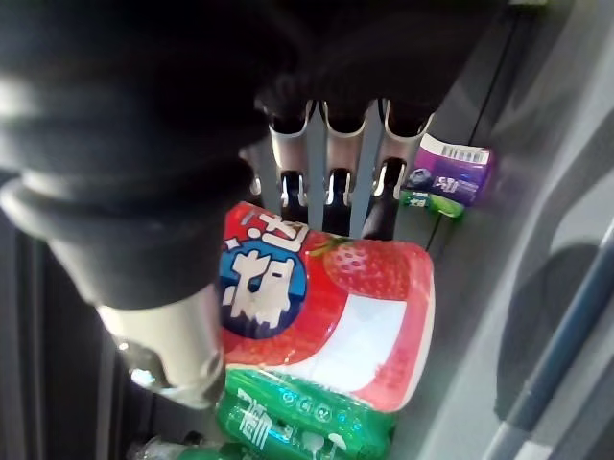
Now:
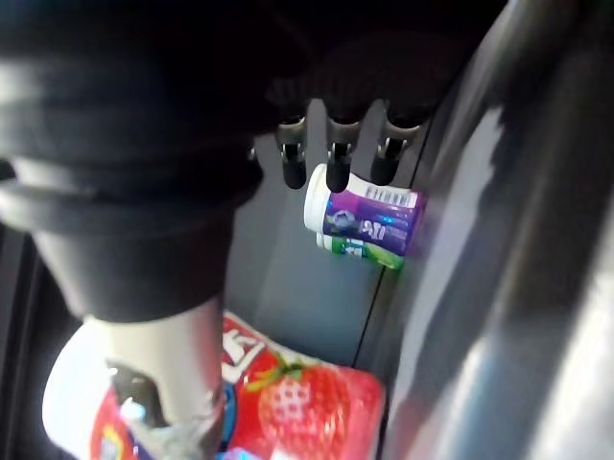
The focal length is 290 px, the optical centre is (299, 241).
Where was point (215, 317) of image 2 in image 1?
on the gripper
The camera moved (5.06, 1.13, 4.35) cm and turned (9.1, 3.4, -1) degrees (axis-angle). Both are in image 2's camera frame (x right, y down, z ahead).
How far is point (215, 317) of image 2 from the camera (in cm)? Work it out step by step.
In image 1: it moves with the camera, so can't triangulate
Depth ≈ 7.9 cm
